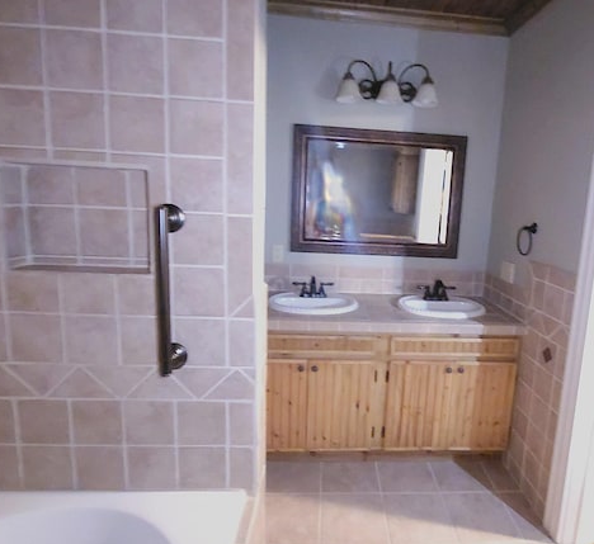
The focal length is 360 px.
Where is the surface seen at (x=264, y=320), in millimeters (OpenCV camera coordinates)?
(-105, 145, 1099)

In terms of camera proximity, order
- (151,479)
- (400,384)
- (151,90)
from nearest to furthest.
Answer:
1. (151,90)
2. (151,479)
3. (400,384)

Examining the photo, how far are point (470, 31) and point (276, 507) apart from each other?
2.72m

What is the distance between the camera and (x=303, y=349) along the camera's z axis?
6.09 feet

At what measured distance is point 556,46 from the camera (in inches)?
67.8

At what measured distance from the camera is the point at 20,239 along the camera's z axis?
951mm

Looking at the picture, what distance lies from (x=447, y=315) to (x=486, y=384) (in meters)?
0.42

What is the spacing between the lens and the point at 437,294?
221cm

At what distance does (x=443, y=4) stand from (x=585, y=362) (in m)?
1.84

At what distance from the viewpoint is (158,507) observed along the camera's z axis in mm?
1039

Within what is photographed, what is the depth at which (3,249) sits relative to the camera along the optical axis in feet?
2.98

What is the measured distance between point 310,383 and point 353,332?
13.8 inches

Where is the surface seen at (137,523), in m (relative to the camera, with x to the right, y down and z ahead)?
(-0.46, 0.71, 1.01)

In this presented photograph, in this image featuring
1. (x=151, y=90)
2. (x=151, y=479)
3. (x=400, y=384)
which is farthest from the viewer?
(x=400, y=384)

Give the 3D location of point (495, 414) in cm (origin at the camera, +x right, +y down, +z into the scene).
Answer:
(104, 75, 202)

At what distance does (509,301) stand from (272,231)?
1.37 meters

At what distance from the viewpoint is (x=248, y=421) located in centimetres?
109

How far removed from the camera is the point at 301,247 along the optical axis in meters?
2.20

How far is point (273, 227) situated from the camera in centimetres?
218

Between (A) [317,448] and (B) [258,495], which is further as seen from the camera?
(A) [317,448]

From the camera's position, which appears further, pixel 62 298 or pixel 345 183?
pixel 345 183

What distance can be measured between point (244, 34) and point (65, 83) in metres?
0.47
